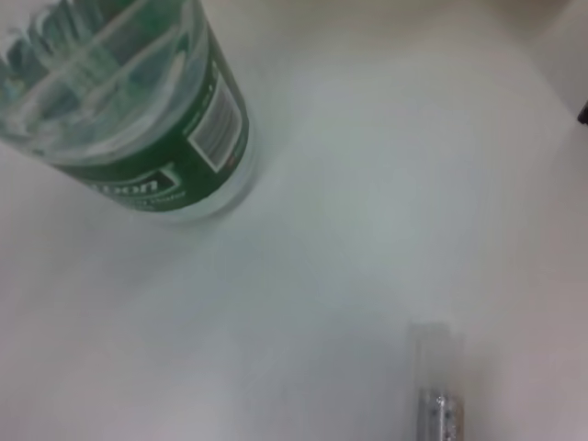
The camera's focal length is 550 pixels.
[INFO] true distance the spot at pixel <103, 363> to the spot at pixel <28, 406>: 3 centimetres.
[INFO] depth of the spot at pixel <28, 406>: 20 centimetres.
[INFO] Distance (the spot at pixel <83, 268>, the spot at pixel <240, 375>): 7 centimetres.
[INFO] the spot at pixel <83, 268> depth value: 21 centimetres.
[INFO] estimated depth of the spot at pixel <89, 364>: 20 centimetres.
